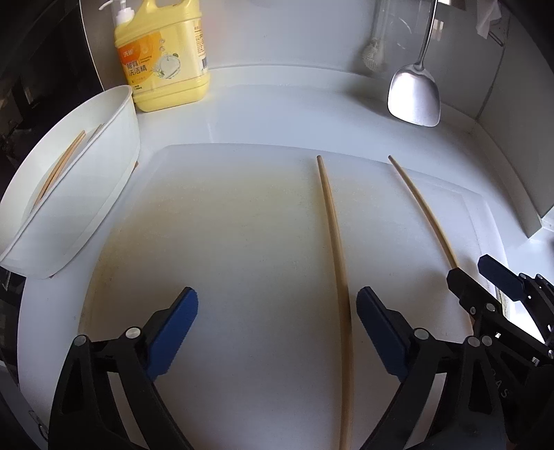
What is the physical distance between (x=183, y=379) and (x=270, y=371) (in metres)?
0.05

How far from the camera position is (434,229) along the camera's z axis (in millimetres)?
142

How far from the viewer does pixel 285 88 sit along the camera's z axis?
11.59 inches

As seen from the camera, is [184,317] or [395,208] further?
[395,208]

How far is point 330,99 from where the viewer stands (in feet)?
0.91

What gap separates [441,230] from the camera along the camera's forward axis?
142 mm

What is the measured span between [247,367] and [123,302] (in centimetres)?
9.5

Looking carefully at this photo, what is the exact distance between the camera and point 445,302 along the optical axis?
111 millimetres

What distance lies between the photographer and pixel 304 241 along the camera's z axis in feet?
0.45

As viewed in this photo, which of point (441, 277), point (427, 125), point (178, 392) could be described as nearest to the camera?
point (178, 392)

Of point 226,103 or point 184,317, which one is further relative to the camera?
point 226,103

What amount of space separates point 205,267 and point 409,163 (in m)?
0.23

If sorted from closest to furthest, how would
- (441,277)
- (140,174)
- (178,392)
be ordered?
(178,392), (441,277), (140,174)

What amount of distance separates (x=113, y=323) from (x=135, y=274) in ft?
0.13

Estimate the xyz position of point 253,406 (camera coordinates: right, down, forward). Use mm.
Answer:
(-13, 94, 85)

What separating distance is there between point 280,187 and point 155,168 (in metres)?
0.13

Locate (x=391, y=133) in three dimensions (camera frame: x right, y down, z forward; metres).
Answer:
(0.152, -0.131, 0.232)

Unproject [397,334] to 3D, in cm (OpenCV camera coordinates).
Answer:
(4.5, 3.9, 6.4)

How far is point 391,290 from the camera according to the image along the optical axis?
11.8cm

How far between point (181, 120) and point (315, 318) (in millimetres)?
286

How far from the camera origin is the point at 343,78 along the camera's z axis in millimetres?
276

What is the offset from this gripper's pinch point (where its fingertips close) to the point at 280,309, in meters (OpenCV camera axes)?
(0.002, 0.009, -0.016)

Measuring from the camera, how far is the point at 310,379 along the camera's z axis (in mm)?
93

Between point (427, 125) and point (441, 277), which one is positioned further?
point (427, 125)

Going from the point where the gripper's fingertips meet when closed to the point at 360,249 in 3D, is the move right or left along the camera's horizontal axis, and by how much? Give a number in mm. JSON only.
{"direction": "right", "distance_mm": 55}

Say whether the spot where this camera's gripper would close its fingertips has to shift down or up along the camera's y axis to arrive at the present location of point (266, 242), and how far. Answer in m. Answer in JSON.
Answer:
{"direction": "up", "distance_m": 0.028}

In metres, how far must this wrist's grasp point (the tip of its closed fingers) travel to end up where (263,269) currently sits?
0.01
